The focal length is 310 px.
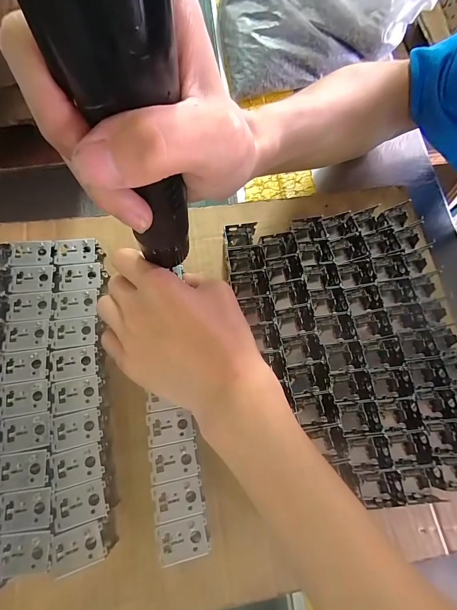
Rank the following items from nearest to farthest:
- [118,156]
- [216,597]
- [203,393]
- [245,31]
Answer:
[118,156]
[203,393]
[216,597]
[245,31]

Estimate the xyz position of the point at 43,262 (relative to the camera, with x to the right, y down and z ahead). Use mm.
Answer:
(-149, -34, 250)

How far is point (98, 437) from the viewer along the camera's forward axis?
0.213 m

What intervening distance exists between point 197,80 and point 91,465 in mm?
225

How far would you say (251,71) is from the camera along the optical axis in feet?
1.195

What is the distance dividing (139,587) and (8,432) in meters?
0.137

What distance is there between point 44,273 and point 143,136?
19.3 centimetres

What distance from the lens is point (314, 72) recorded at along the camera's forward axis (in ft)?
1.220

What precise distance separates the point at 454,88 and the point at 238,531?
0.388 metres

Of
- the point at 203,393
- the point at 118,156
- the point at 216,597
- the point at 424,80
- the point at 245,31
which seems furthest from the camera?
the point at 245,31

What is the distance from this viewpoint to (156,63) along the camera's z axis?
111 mm

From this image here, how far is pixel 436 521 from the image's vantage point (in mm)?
237

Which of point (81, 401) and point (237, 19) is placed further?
point (237, 19)

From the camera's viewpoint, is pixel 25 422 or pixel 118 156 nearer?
pixel 118 156

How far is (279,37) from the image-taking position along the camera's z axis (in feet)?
1.172

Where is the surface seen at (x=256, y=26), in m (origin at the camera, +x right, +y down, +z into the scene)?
(0.032, -0.321, 0.359)

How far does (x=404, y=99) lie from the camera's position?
0.287 m

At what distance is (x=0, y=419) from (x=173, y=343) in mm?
136

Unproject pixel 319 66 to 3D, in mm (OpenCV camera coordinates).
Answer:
(108, -283, 369)

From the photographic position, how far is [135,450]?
0.785 feet

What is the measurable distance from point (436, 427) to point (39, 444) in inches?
11.13

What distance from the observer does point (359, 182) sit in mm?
353
